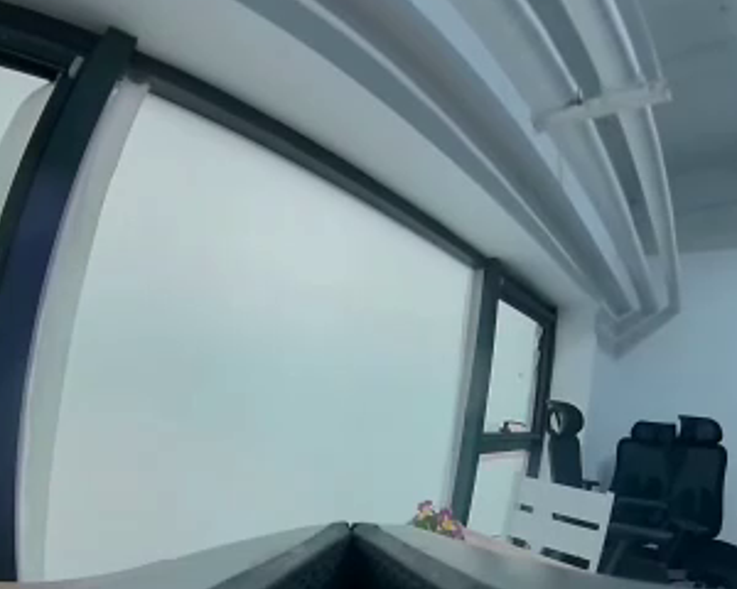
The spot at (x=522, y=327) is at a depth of 2.03 metres.
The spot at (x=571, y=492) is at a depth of 1.07 metres.
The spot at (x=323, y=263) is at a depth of 1.14 metres.
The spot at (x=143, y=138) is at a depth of 0.80 metres.
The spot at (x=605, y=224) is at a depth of 1.61 metres.
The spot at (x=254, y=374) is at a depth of 0.95 metres.
